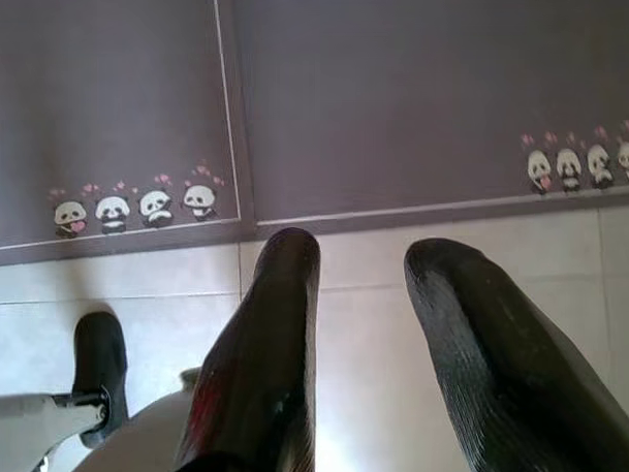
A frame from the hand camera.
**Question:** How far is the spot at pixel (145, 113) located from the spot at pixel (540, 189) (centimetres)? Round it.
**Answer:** Estimated: 64 centimeters.

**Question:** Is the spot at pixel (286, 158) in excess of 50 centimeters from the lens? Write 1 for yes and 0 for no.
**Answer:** 1

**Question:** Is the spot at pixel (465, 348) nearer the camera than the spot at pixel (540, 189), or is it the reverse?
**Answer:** The spot at pixel (465, 348), it seems.

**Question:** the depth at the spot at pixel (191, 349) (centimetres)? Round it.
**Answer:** 63 centimeters from the camera.

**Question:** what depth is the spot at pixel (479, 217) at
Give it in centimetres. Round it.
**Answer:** Around 65 centimeters.

